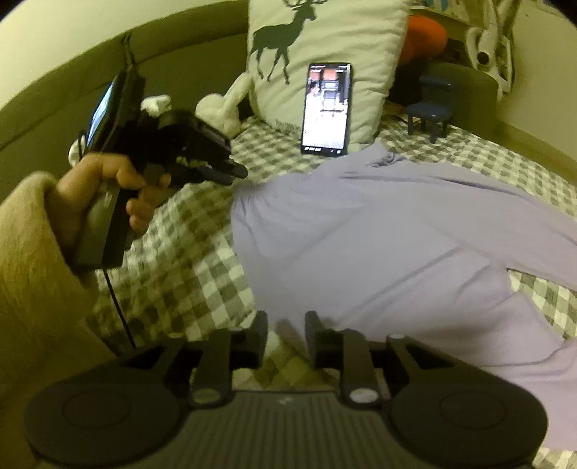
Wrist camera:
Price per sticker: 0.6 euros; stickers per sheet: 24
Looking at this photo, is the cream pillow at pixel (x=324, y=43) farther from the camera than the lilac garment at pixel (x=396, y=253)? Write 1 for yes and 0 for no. 1
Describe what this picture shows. A greyish-purple garment is spread on a checked bed in front of a cream pillow with a phone leaning against it, while a person on the left holds a black device.
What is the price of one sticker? One sticker costs 0.6 euros.
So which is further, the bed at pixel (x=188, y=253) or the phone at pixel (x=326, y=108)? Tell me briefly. The phone, by depth.
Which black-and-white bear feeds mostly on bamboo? The giant panda
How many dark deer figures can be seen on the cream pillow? One deer
